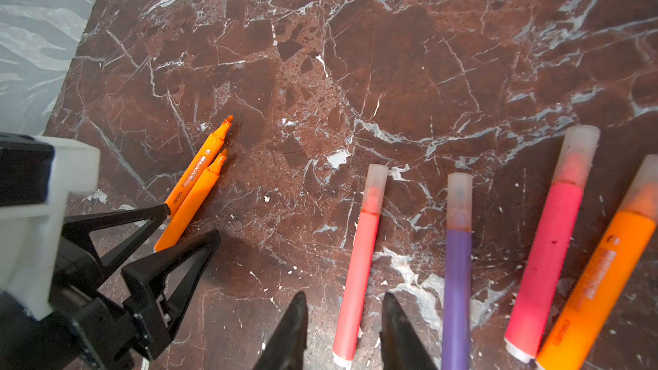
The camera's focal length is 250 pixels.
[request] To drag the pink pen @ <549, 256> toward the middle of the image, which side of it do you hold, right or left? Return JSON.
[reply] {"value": "left"}
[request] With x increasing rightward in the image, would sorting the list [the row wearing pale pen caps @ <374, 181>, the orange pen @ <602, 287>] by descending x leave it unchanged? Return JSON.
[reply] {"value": "no"}
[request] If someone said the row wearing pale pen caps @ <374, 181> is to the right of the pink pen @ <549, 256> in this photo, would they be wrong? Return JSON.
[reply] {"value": "yes"}
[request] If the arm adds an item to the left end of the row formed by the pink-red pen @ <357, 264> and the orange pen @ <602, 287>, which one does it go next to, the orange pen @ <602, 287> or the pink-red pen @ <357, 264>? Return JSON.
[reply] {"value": "the pink-red pen"}
